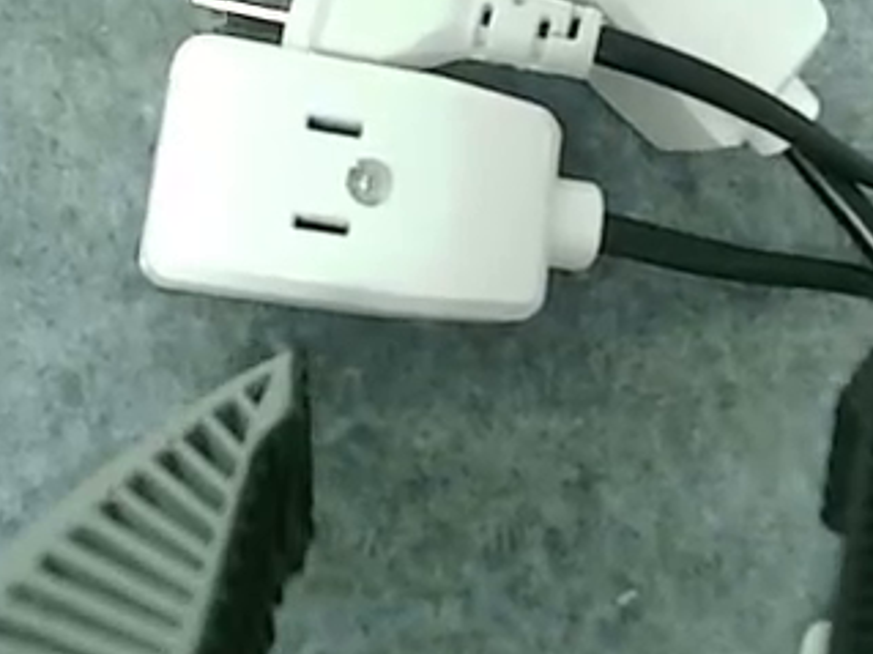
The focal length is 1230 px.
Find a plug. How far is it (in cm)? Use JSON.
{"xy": [321, 181], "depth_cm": 14.8}
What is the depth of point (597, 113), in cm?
18.2
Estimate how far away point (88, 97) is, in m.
0.162
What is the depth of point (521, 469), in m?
0.166
